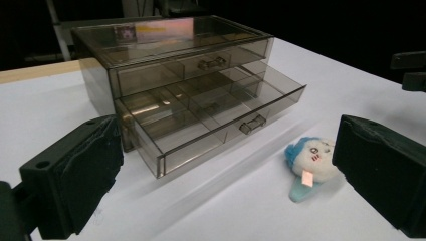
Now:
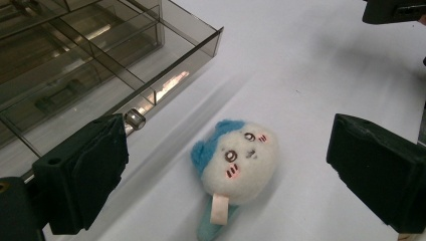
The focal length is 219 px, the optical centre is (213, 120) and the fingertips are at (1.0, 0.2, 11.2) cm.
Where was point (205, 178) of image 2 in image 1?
[297, 161]
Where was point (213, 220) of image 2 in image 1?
[304, 182]
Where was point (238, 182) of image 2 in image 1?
[320, 163]
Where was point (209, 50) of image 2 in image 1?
[294, 98]
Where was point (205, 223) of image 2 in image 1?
[295, 190]
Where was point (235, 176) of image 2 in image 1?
[318, 160]
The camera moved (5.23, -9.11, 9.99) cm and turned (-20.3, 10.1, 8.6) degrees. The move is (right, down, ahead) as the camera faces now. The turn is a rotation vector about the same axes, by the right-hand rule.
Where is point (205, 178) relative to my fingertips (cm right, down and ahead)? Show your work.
Match in image 1: (297, 161)
Lens distortion: small
With the camera's turn undone = (297, 161) rotated by (20.3, -10.1, -8.6) degrees = (254, 73)
Shift in y = 73 - 178 = -105 px
Pixels from centre = 73 - 120 = -47 px
Depth = (focal length · move down - pixels from centre · move ahead) / shift = (219 · (-9.11) - (-47) · 9.99) / (-105) = (-1995.09 - (-469.53)) / (-105) = -1525.56 / (-105) = 14.5 cm
Right of the camera = (x - centre x) · depth / focal length = (205 - 213) · 14.5 / 219 = -0.5 cm
Down from the camera = (y - centre y) · depth / focal length = (178 - 120) · 14.5 / 219 = 3.8 cm
From the fingertips = (right, down, depth) - fingertips = (-0.5, 3.8, 14.5) - (1.0, 0.2, 11.2) = (-1.5, 3.6, 3.3) cm
Is that point where the fingertips would close? no
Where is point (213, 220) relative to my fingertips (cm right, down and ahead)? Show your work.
Match in image 1: (304, 182)
Lens distortion: small
With the camera's turn undone = (304, 182) rotated by (20.3, -10.1, -8.6) degrees = (261, 91)
Shift in y = 91 - 220 = -129 px
Pixels from centre = 91 - 120 = -29 px
Depth = (focal length · move down - pixels from centre · move ahead) / shift = (219 · (-9.11) - (-29) · 9.99) / (-129) = (-1995.09 - (-289.71)) / (-129) = -1705.38 / (-129) = 13.2 cm
Right of the camera = (x - centre x) · depth / focal length = (213 - 213) · 13.2 / 219 = 0.0 cm
Down from the camera = (y - centre y) · depth / focal length = (220 - 120) · 13.2 / 219 = 6.0 cm
From the fingertips = (right, down, depth) - fingertips = (0.0, 6.0, 13.2) - (1.0, 0.2, 11.2) = (-1.0, 5.8, 2.0) cm
Is that point where the fingertips would close? no
